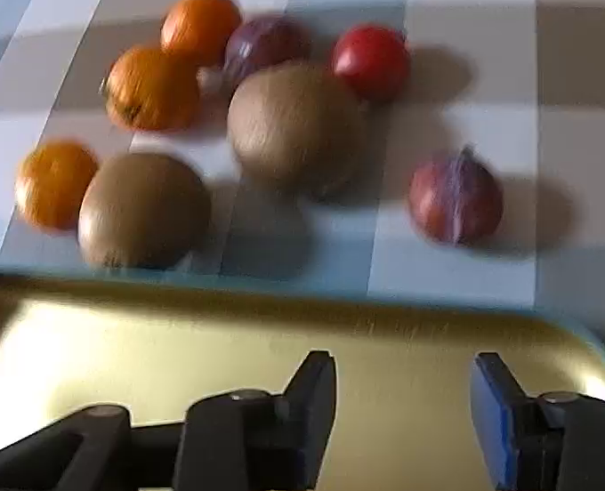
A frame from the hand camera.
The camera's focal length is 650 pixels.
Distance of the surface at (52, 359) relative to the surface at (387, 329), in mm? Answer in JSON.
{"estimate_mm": 150}
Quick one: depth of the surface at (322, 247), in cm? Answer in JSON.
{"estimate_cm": 27.0}
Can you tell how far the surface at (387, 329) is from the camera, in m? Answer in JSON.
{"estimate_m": 0.238}
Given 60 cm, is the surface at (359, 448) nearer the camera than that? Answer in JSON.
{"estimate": true}
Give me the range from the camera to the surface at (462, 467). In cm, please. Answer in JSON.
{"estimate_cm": 21.9}
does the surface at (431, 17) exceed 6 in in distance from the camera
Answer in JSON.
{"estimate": true}
